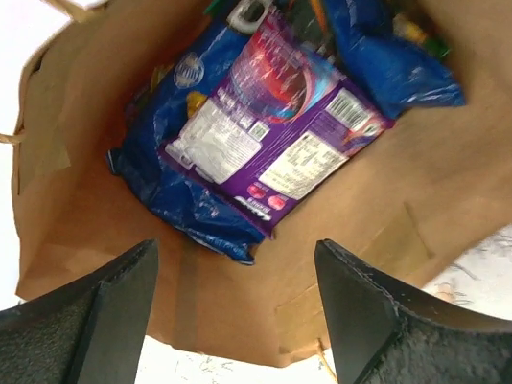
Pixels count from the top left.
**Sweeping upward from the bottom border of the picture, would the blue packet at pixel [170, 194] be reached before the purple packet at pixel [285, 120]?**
yes

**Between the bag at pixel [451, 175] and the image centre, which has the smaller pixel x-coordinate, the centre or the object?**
the centre

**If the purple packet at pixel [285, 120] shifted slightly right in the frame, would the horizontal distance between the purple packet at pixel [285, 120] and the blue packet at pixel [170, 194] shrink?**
no

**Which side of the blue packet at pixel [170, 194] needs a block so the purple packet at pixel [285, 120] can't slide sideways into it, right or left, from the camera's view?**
right

